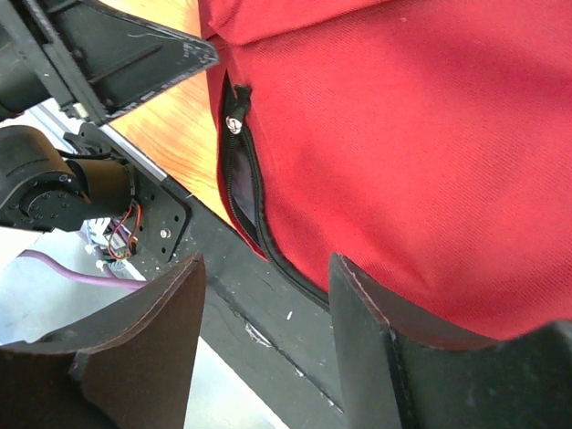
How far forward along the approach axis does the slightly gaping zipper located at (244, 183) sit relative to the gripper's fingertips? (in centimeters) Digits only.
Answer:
12.0
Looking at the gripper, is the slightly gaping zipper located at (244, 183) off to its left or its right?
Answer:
left
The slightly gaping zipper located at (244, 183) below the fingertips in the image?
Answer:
no
